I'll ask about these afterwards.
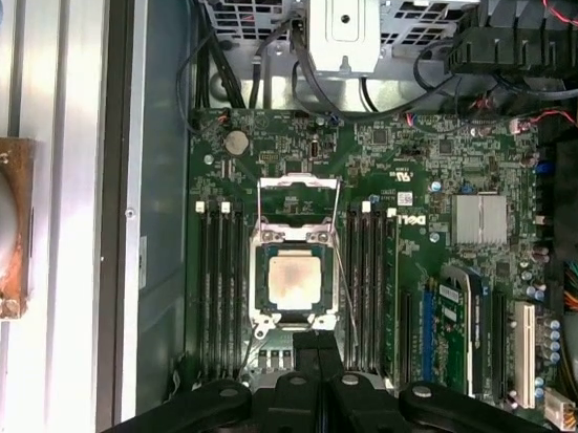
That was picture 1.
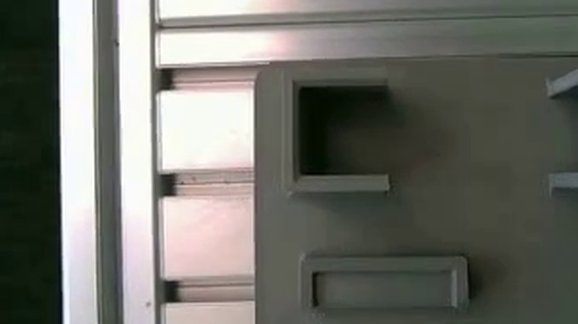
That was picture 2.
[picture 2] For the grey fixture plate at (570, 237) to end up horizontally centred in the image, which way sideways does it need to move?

left

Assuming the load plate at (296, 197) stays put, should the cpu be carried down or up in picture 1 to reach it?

up

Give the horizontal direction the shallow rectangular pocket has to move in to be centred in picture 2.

left

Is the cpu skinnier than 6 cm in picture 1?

yes

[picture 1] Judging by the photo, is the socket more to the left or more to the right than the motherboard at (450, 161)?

left

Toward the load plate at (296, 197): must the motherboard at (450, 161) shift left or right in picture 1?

left

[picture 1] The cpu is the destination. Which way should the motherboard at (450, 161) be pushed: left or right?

left

